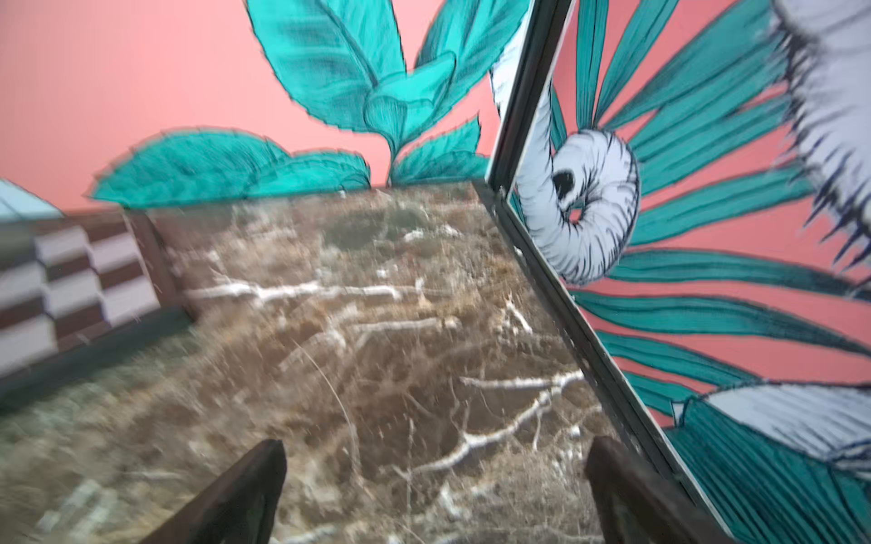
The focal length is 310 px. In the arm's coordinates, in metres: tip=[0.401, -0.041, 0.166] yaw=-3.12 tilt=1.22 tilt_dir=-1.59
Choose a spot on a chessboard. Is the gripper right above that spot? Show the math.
Chessboard: at (86, 278)
Where the gripper would land: (412, 524)
Offset right in the image: about -0.290 m
Offset up in the image: about 0.150 m
Image right, in the arm's axes = (cos(yaw), sin(yaw)) = (cos(-3.12), sin(-3.12)) = (-1.000, -0.022)
Image up, in the arm's axes = (-sin(yaw), cos(yaw)) = (0.022, -1.000)
Move = offset right * image right + offset up * image up = -0.290 * (-1.000, -0.022) + 0.150 * (0.022, -1.000) = (0.293, -0.144) m
Goal = tip + move = (0.401, -0.041) + (0.293, -0.144) = (0.694, -0.185) m
Length of the move = sqrt(0.293^2 + (-0.144)^2) = 0.326 m
Lined up (within 0.02 m)? 0.326 >= 0.02, so no
